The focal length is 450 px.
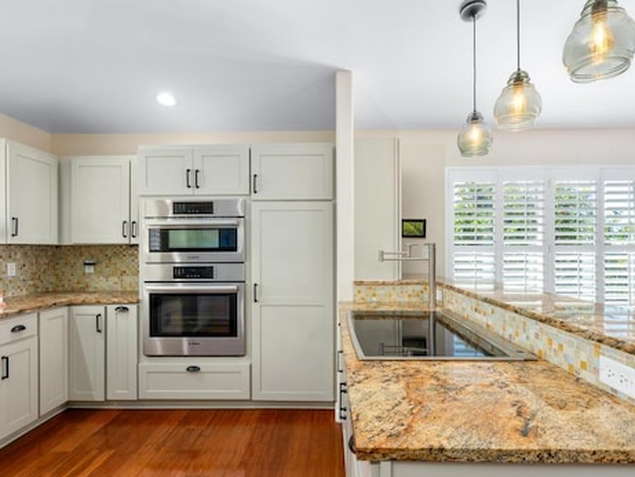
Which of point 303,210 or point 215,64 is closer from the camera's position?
point 215,64

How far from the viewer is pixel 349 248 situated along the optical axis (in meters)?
3.04

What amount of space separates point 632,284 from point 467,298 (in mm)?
2952

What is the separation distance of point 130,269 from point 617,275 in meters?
4.39

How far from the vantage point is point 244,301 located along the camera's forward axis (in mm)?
3331

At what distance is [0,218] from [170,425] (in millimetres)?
1893

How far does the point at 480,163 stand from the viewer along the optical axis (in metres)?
4.34

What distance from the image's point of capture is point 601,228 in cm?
434

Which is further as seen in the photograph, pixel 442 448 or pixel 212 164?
pixel 212 164

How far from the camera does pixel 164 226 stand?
3.32 metres

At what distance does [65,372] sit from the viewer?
10.4ft

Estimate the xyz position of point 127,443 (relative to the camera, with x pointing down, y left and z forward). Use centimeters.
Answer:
(130, 121, 269)

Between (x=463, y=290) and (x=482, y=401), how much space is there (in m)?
1.34

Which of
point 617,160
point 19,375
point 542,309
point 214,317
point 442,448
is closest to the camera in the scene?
point 442,448

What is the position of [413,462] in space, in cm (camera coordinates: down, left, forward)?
(40, -17, 81)

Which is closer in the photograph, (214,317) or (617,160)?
(214,317)

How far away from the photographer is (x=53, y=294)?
3.55 metres

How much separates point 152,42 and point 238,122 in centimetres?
126

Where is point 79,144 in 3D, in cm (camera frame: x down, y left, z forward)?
(-86, 219, 397)

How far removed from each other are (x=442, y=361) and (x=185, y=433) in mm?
2116

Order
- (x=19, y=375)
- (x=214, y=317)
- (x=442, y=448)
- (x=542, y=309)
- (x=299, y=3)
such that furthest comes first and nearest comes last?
(x=214, y=317) > (x=19, y=375) > (x=299, y=3) > (x=542, y=309) > (x=442, y=448)

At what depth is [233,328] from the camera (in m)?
3.31

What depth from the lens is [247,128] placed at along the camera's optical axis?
155 inches
